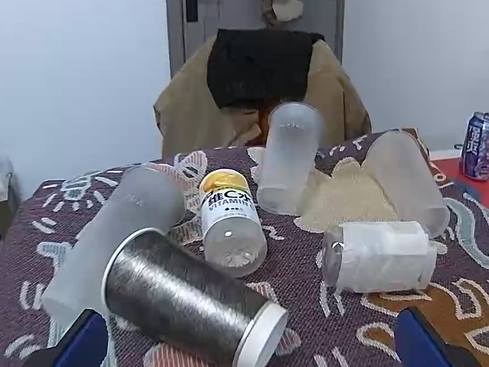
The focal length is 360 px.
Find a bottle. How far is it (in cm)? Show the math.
Position in the image: (234, 238)
Endpoints: (202, 224), (259, 220)
Span in pixels = √((259 − 202)² + (224 − 220)²) = 57 px
Actual span ≈ 5.7 cm
Distance = focal length × actual span ÷ span in pixels = 360 × 5.7 ÷ 57 = 36.0 cm
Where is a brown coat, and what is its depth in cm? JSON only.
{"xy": [188, 119], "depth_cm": 102.5}
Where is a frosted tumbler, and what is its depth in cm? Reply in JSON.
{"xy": [296, 126], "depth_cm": 48.8}
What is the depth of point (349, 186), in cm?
51.2
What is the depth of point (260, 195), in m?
0.45
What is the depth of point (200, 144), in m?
1.05
